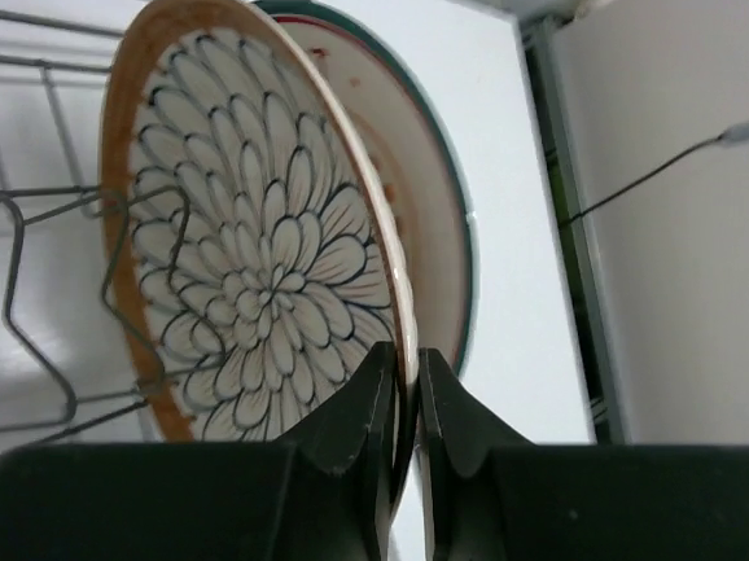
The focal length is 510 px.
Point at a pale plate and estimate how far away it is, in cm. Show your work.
Position in the image: (434, 227)
Opposite edges: (321, 7), (472, 321)
Span in pixels = sqrt((472 - 321)^2 + (321 - 7)^2) = 348 px
Physical span: about 13.4 cm
Depth = focal length * physical span / span in pixels = 510 * 13.4 / 348 = 19.6 cm
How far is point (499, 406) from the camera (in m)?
0.486
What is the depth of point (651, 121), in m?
0.711
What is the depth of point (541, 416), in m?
0.530
